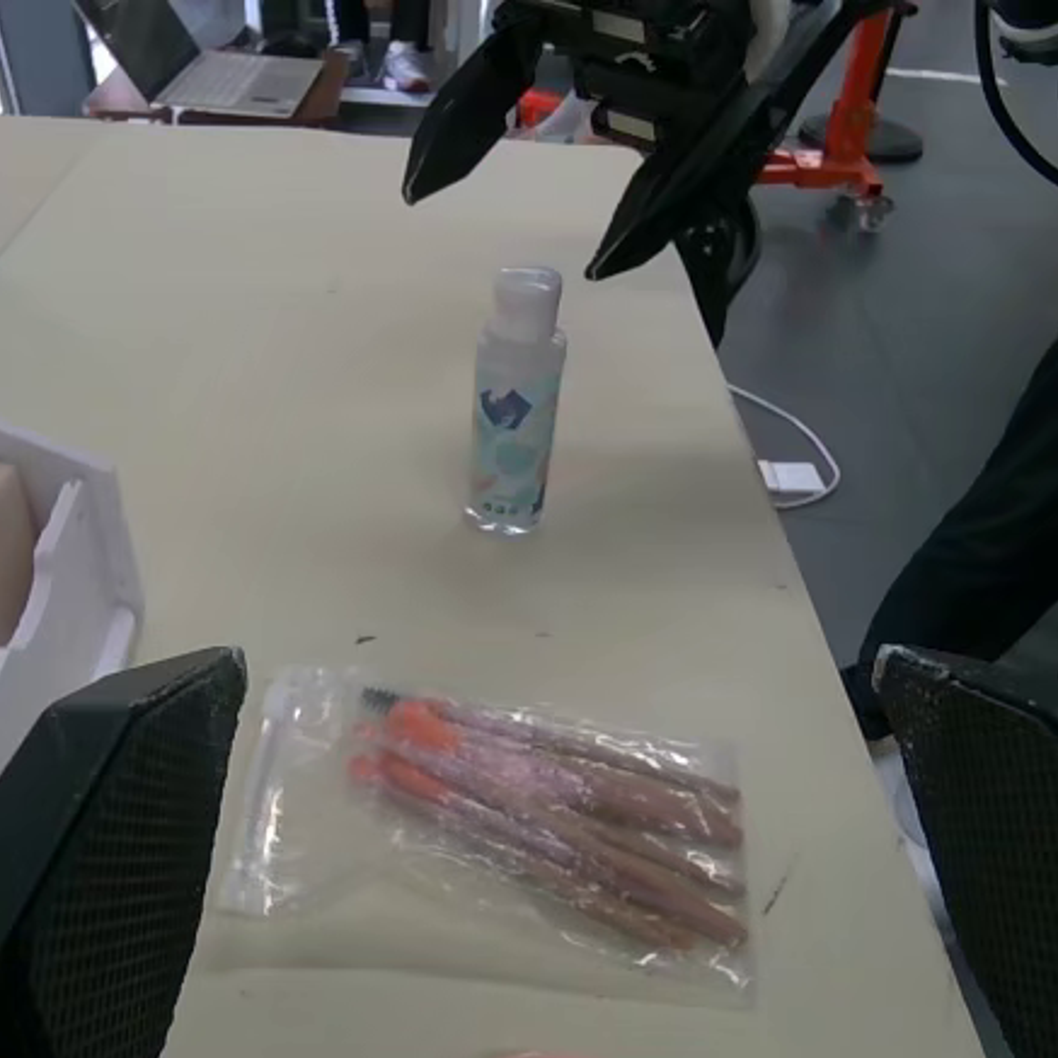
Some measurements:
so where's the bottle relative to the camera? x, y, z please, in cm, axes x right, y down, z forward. (1.4, -7.6, 32.1)
